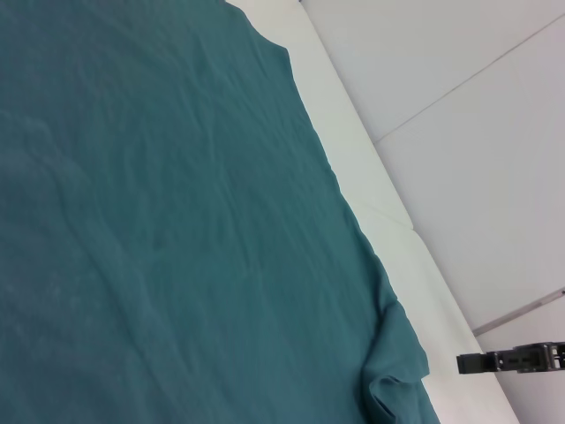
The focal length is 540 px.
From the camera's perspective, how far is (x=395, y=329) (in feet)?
1.745

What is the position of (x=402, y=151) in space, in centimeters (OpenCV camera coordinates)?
(22.5, -11.5, 96.6)

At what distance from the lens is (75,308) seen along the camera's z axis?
0.805 ft

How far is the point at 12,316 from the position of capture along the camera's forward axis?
218 mm

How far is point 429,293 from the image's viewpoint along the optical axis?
759 millimetres

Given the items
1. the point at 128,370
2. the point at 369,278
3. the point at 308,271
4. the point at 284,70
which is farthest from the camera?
the point at 284,70

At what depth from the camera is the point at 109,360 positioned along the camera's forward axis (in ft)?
0.805

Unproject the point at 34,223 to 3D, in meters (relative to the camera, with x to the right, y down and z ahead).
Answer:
(-0.112, 0.004, 0.251)

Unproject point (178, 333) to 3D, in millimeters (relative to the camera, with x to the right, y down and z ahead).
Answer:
(-53, 64, 292)

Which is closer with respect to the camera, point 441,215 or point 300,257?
point 300,257

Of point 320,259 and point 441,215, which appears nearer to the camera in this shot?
point 320,259

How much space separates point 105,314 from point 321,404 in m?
0.180

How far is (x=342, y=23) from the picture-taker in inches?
43.24

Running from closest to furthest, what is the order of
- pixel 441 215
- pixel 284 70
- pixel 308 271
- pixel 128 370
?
1. pixel 128 370
2. pixel 308 271
3. pixel 284 70
4. pixel 441 215

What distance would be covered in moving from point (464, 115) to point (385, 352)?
55.2 centimetres

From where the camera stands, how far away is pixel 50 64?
33.4cm

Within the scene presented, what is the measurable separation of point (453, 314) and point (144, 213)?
60.2 cm

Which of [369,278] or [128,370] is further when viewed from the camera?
[369,278]

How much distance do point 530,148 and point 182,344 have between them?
0.726m

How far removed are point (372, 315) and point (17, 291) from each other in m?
0.366

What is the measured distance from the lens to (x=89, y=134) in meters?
0.326

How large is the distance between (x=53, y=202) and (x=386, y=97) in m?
0.831

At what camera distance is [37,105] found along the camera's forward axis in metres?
0.302
